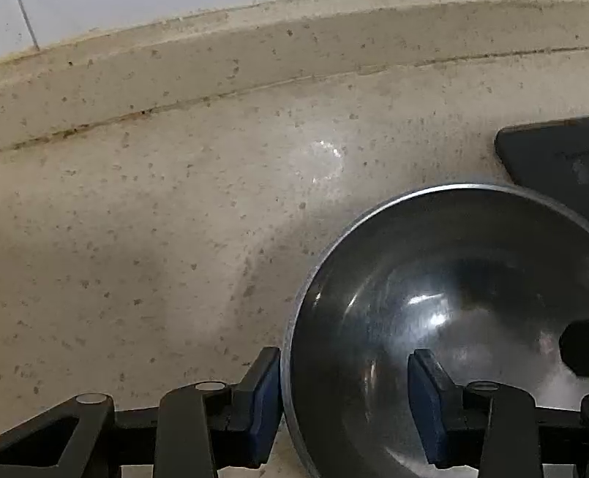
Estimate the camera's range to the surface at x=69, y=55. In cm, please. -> 22.8 centimeters
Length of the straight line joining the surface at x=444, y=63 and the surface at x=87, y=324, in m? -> 0.223 meters
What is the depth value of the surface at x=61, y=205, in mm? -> 235 millimeters
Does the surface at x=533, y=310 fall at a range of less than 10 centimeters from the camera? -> nope
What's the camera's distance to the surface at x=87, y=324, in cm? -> 20.7 centimeters
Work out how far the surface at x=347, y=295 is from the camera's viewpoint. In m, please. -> 0.166 meters
